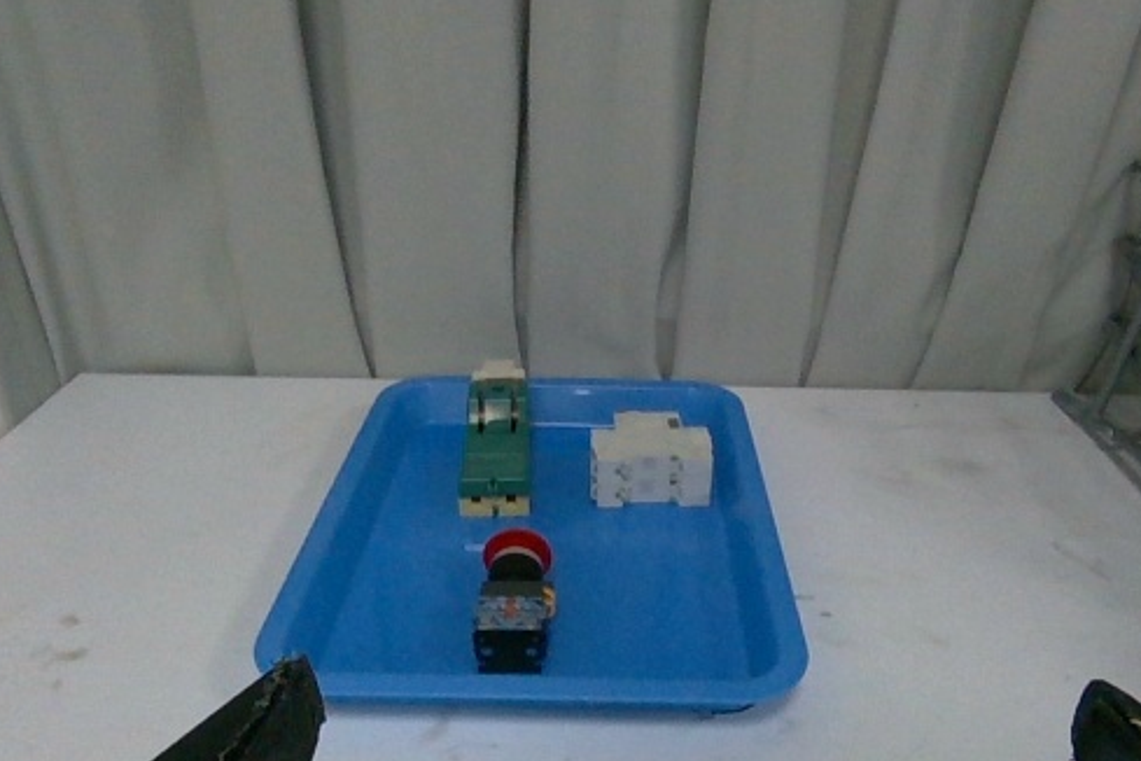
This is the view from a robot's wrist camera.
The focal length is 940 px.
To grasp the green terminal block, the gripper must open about 4cm.
